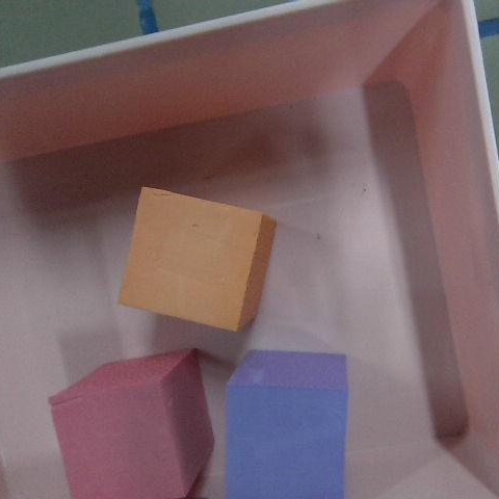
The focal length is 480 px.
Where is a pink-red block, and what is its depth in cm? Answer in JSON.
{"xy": [132, 423], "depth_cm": 24.6}
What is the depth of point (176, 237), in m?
0.242
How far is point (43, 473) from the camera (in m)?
0.315
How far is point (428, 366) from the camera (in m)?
0.298
